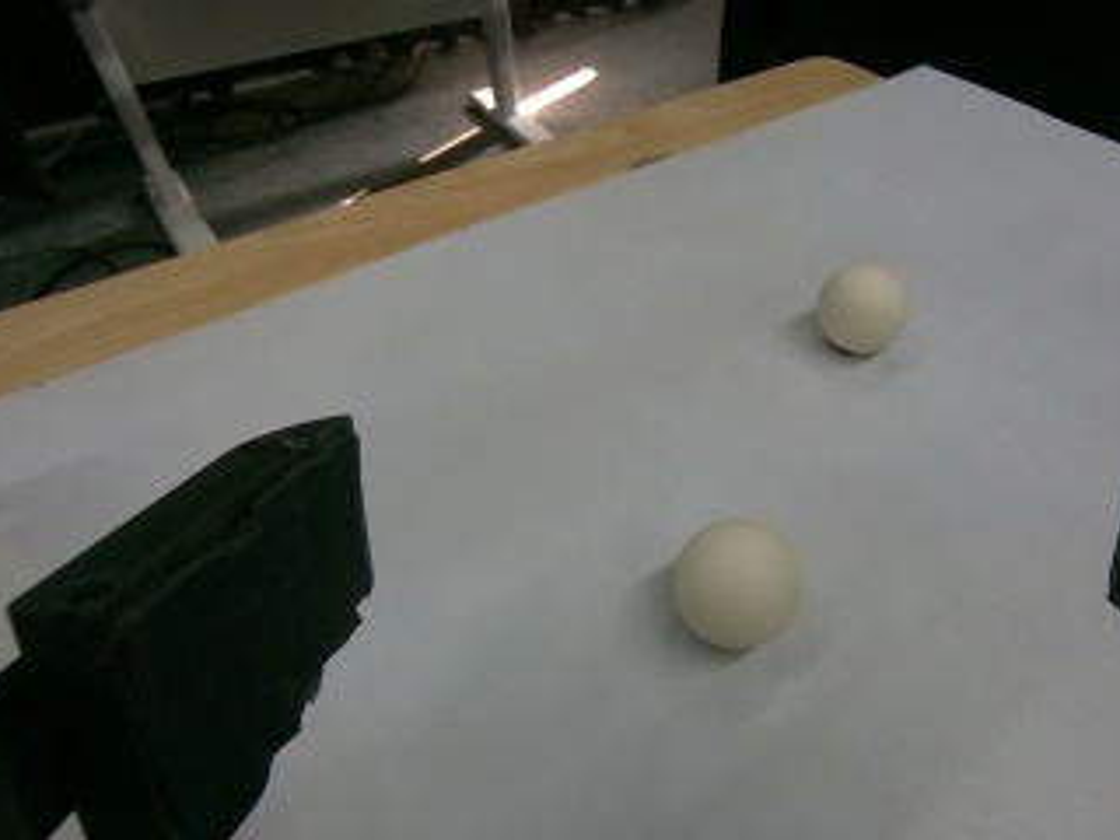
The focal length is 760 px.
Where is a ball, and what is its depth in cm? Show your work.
Location: (736, 568)
Edge pixels: (736, 519), (736, 649)
Span in pixels = 649 - 519 = 130 px
Actual span ≈ 3.8 cm
Depth = focal length × actual span / span in pixels = 760 × 3.8 / 130 = 22.2 cm
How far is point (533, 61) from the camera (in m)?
2.146
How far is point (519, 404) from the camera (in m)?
0.317
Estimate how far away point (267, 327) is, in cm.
34.3
